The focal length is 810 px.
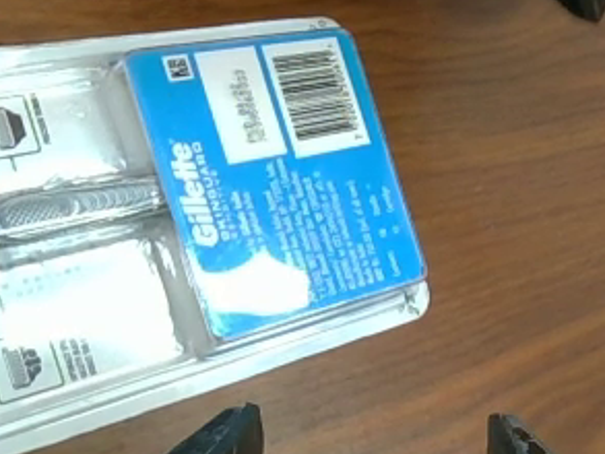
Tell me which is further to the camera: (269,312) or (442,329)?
(442,329)

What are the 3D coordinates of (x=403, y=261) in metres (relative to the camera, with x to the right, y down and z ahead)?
(0.030, 0.010, 0.239)

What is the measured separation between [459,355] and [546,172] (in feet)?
0.271

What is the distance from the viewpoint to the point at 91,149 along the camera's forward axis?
0.769 ft

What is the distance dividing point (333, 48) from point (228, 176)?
55mm

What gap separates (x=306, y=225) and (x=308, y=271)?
1.3cm

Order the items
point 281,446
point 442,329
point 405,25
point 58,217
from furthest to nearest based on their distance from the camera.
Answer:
point 405,25
point 442,329
point 281,446
point 58,217

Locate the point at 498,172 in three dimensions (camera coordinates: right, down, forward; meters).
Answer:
(0.072, -0.020, 0.290)

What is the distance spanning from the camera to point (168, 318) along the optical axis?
0.230m

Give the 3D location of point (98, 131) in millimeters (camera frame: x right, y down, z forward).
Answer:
(-56, -26, 236)

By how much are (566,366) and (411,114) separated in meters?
0.107

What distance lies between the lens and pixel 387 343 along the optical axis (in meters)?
0.257

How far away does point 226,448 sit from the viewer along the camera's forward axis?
0.120m

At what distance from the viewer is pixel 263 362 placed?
0.238 m

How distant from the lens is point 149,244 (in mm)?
233

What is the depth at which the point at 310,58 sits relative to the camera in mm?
244

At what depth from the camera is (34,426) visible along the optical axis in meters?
0.212

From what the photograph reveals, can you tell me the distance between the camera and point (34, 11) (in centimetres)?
23.9

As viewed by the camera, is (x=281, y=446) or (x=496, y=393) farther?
(x=496, y=393)

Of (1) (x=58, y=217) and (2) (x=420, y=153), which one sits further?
(2) (x=420, y=153)

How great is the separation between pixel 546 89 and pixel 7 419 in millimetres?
220

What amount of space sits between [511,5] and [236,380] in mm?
181

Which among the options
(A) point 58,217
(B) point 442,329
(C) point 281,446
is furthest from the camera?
(B) point 442,329
